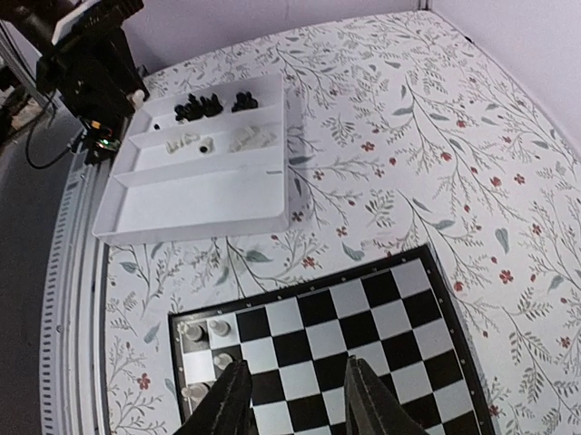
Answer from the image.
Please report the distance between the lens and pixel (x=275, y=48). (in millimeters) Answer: 562 millimeters
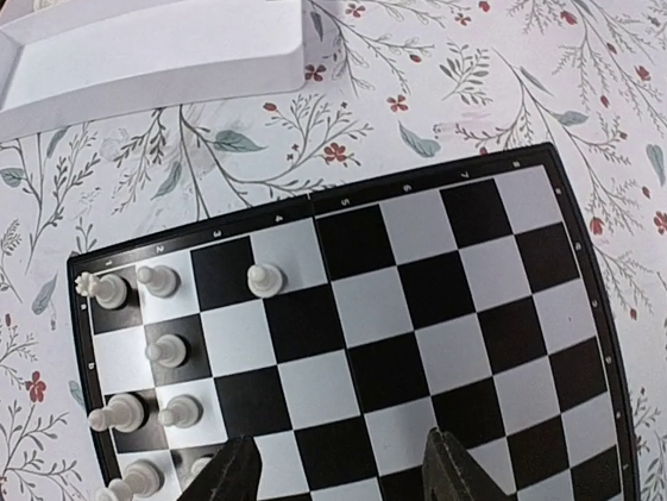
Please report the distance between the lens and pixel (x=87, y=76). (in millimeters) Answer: 239 millimeters
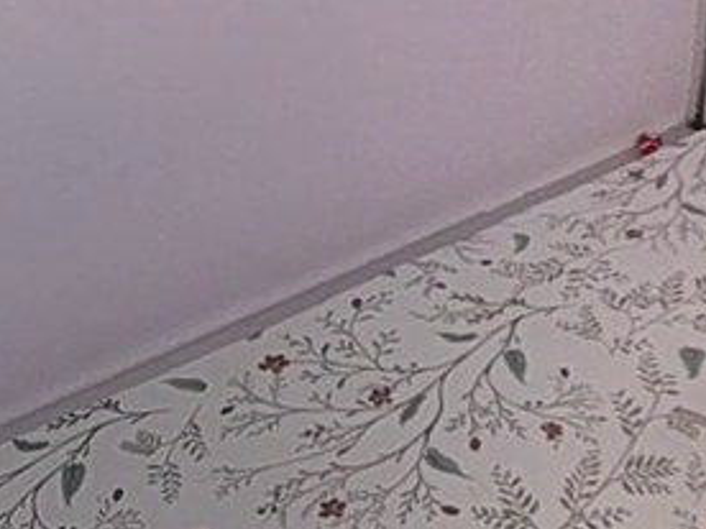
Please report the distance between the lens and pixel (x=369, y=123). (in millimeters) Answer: 605 millimeters
